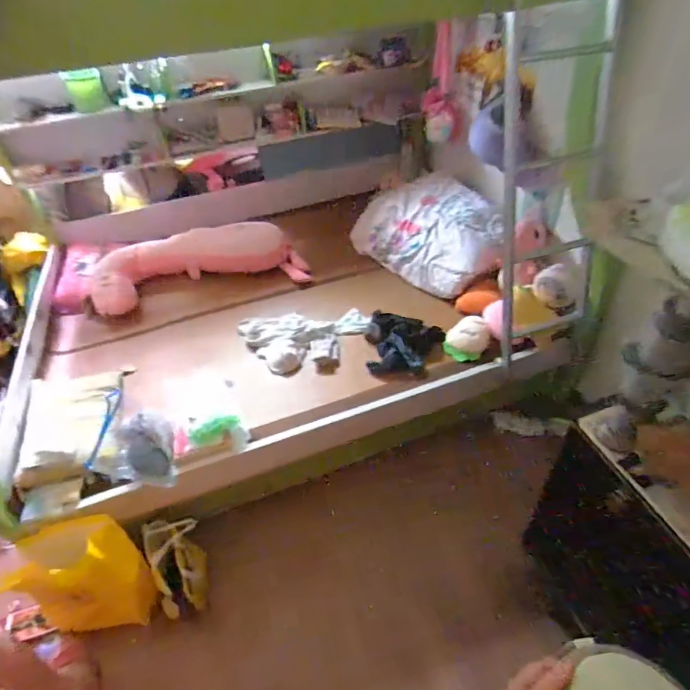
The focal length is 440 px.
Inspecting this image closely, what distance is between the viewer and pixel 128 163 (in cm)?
221.4

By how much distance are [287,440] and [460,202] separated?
54.55 inches

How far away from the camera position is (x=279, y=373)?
5.458 ft

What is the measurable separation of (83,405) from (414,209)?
154.9 centimetres

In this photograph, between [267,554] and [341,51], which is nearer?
[267,554]

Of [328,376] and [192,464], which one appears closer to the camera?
[192,464]

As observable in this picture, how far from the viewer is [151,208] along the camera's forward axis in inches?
97.82

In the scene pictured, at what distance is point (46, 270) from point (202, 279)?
651mm

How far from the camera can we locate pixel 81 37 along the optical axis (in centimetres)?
96.4

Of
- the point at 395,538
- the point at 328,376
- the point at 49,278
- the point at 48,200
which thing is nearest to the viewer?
the point at 395,538

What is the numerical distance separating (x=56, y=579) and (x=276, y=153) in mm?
2049

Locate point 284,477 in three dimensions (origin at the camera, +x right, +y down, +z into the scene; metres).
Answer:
(-0.194, 0.428, 1.430)

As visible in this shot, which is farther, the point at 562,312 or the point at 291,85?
the point at 291,85

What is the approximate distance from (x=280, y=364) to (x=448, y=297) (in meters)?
0.75

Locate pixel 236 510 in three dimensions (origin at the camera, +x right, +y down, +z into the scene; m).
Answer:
(-0.339, 0.522, 1.398)

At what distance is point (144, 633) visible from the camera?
128.6 centimetres

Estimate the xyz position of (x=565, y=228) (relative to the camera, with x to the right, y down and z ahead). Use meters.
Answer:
(0.800, -0.421, 1.585)

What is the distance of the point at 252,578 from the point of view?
1.36m

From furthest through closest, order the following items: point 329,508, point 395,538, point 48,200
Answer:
point 48,200 → point 329,508 → point 395,538

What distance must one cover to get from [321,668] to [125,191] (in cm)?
231.4

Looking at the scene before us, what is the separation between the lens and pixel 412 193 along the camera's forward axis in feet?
7.27

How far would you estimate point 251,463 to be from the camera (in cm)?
141.5

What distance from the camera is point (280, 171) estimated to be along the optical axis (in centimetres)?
242.6
